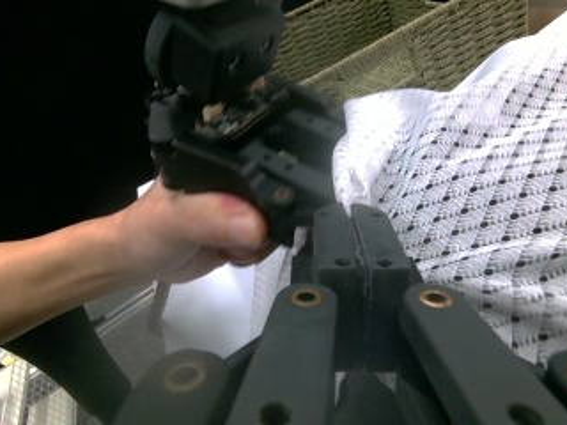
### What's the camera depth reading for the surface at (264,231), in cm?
15.5

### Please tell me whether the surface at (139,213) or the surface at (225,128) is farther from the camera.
surface at (139,213)

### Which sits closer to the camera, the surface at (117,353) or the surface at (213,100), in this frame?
surface at (213,100)

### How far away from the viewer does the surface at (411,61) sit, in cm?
36.8

